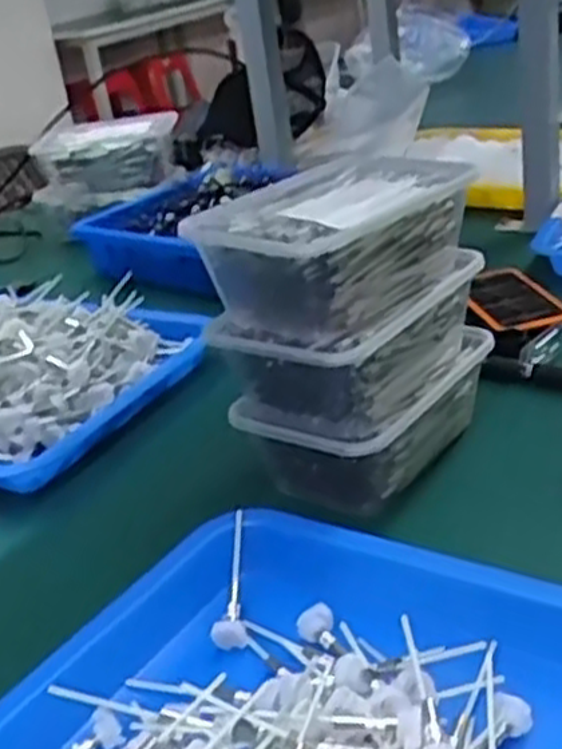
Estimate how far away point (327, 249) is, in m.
0.576
